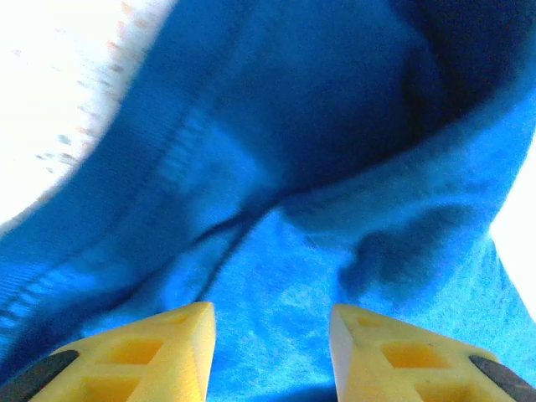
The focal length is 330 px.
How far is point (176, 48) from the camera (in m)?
0.08
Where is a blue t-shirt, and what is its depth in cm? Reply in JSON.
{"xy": [302, 157], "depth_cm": 10.4}
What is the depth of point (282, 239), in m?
0.11
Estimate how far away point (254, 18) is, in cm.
8.3
